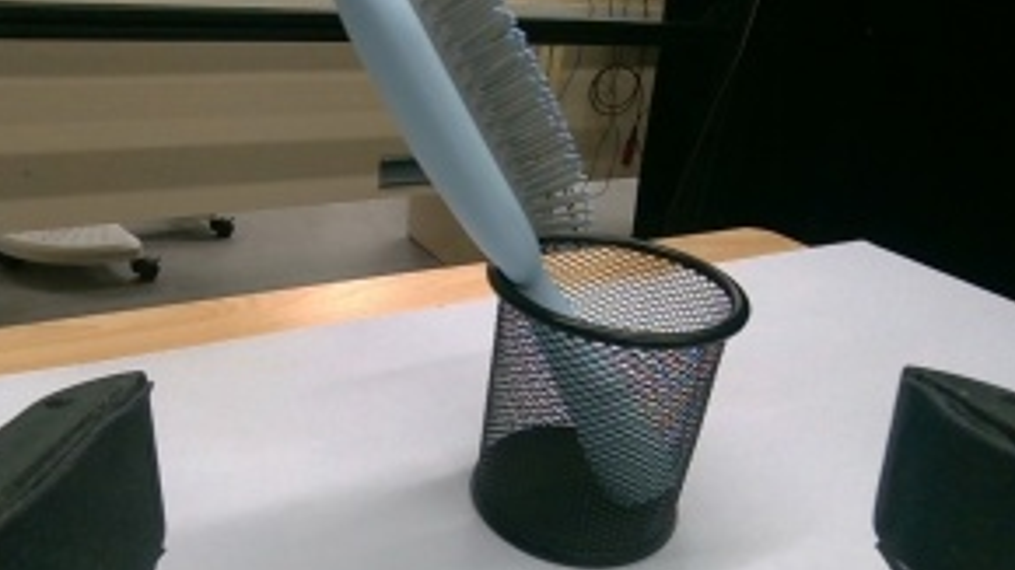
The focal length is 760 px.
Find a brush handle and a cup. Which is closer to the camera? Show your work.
Brush handle: pixel (379, 12), depth ≈ 18.8 cm
Cup: pixel (603, 368), depth ≈ 23.5 cm
Comparison: 18.8 < 23.5
Answer: brush handle
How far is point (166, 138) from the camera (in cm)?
133.1
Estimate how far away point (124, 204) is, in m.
1.36
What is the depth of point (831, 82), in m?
1.44
